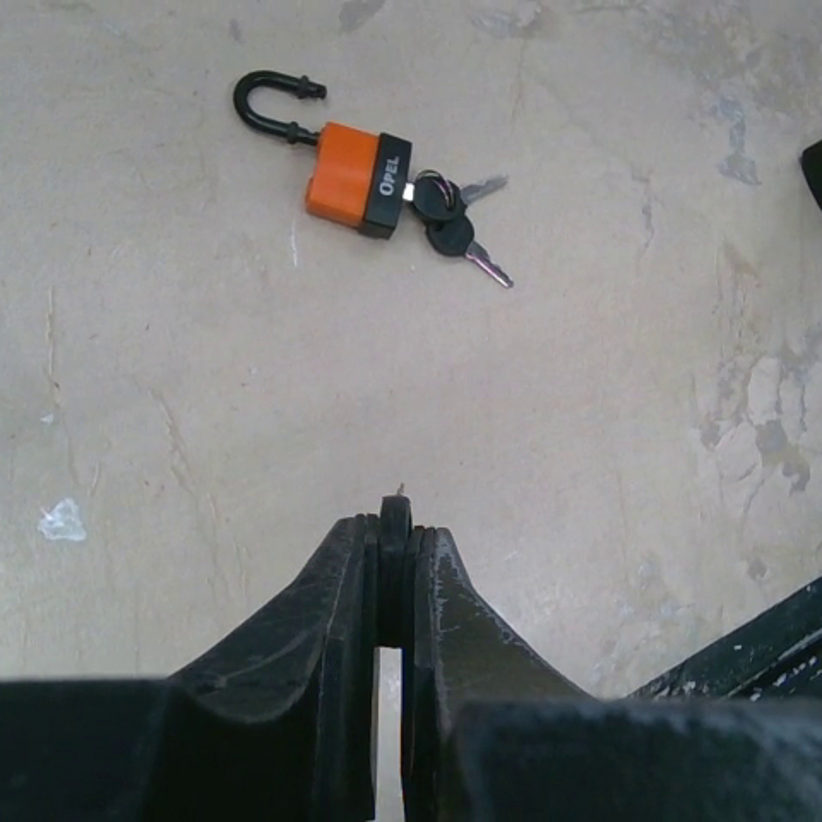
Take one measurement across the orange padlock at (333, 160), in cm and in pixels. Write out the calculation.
Real size ≈ 9.0 cm
Edges: (235, 95), (401, 205)
Size in pixels = √((401 - 235)² + (205 - 95)²) = 199 px
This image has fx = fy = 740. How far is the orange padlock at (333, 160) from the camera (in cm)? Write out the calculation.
Depth = focal length · real size / size in pixels = 740 · 9.0 / 199 = 33.5 cm
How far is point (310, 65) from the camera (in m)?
0.353
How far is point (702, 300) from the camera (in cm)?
42.5
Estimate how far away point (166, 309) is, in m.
0.314
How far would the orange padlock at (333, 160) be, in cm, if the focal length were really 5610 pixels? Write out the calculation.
Depth = focal length · real size / size in pixels = 5610 · 9.0 / 199 = 253.7 cm
